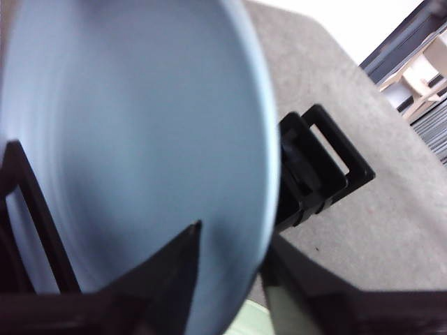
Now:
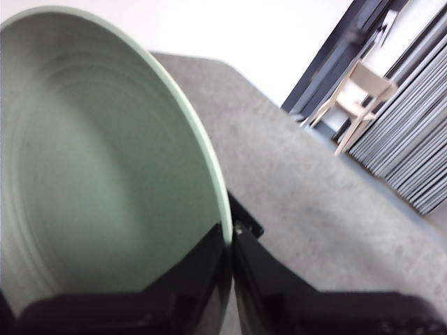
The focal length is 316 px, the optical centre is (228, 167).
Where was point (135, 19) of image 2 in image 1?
out of view
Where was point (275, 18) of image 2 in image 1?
out of view
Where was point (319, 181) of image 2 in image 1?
[398, 150]
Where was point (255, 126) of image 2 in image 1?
[343, 88]
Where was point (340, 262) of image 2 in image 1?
[414, 221]
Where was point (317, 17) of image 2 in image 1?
out of view
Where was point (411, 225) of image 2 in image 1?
out of view
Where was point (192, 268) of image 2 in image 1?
on the gripper
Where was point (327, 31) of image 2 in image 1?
[419, 0]
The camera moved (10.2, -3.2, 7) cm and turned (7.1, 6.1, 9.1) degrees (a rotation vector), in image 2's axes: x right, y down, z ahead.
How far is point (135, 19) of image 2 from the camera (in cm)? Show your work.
Same point in image 1: out of view, so can't triangulate
Estimated depth ≈ 64.2 cm
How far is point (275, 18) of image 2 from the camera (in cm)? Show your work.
Same point in image 1: out of view, so can't triangulate
Estimated depth ≈ 100.2 cm
